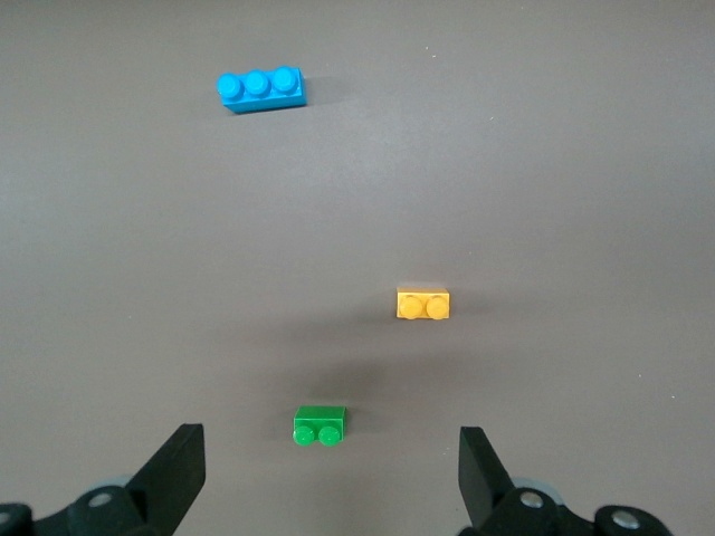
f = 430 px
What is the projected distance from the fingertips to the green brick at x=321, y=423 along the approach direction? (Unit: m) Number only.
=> 0.367
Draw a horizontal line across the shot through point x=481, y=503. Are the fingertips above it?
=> yes
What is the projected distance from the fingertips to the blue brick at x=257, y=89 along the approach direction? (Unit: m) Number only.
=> 0.340
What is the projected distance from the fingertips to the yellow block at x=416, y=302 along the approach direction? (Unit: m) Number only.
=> 0.350
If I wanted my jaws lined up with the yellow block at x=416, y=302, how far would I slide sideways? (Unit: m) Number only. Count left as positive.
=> -0.075
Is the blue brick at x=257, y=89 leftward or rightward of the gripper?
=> left
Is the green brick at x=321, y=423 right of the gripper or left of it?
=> left
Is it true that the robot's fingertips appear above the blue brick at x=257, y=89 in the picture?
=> no
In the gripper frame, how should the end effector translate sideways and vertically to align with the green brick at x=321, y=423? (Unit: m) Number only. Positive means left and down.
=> [0.040, 0.161]
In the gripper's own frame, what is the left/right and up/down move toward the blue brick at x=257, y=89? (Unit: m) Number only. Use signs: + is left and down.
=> [0.106, -0.238]
